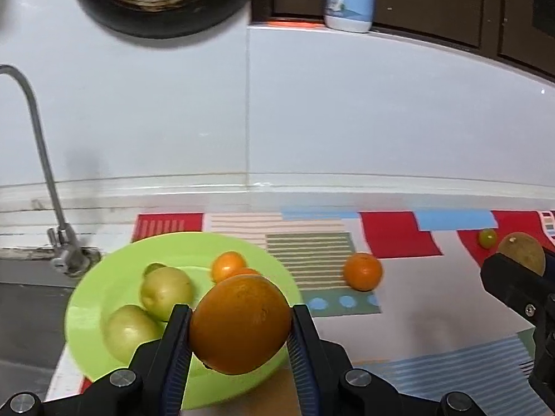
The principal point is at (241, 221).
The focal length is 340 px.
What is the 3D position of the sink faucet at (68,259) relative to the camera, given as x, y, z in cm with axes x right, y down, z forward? (-19.7, 3.8, 36.1)
